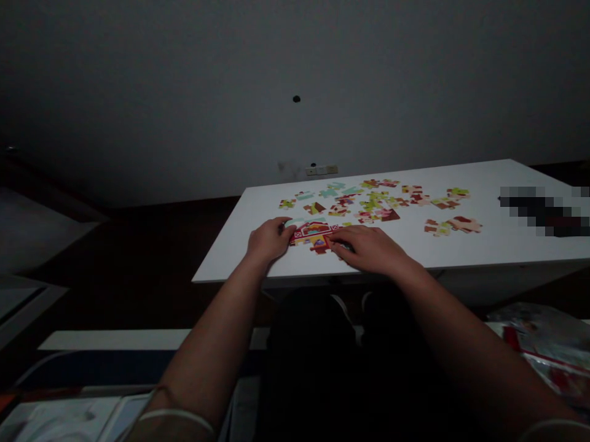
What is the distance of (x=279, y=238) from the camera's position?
0.413 metres

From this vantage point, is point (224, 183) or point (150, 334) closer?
point (150, 334)

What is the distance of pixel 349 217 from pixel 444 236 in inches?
8.14

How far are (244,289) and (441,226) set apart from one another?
0.424 m

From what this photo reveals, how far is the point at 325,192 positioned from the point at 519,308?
611mm

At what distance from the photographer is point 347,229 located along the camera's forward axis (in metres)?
0.375

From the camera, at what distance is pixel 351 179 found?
1.993 feet

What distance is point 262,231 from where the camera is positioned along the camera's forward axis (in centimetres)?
41.5

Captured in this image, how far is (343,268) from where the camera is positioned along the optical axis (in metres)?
0.358

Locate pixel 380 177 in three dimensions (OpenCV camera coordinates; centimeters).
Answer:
(27.6, -18.5, 58.1)

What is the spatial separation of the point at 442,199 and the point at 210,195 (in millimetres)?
1769

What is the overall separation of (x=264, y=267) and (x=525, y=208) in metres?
0.598

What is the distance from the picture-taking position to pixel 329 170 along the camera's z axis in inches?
57.61

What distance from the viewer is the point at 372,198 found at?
50.6 cm

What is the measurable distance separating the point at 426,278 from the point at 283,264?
0.259 metres

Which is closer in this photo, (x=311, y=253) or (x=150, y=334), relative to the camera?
(x=311, y=253)

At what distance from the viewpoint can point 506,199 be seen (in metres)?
0.390

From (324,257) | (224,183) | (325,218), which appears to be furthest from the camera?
(224,183)

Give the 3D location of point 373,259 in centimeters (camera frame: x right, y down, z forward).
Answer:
(13.3, 8.6, 30.7)

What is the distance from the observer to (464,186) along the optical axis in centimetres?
46.0

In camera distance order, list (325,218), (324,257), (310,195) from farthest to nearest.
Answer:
(310,195)
(325,218)
(324,257)

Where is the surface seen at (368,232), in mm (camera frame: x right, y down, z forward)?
(144, 31, 356)
